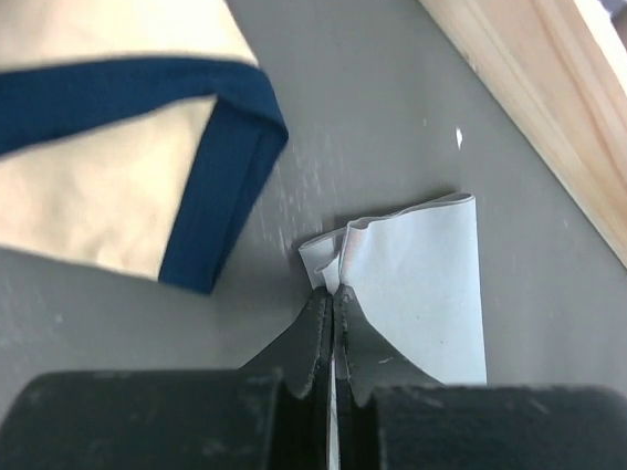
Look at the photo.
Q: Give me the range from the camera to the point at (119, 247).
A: about 11.9 cm
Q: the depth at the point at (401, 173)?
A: about 15.5 cm
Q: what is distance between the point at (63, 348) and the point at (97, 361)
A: about 1.0 cm
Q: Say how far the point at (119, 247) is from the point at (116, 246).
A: about 0.1 cm
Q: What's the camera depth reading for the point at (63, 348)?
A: about 12.2 cm
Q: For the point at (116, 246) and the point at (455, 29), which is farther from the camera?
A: the point at (455, 29)
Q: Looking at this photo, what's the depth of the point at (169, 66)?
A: about 10.5 cm
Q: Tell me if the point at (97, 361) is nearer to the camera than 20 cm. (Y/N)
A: Y
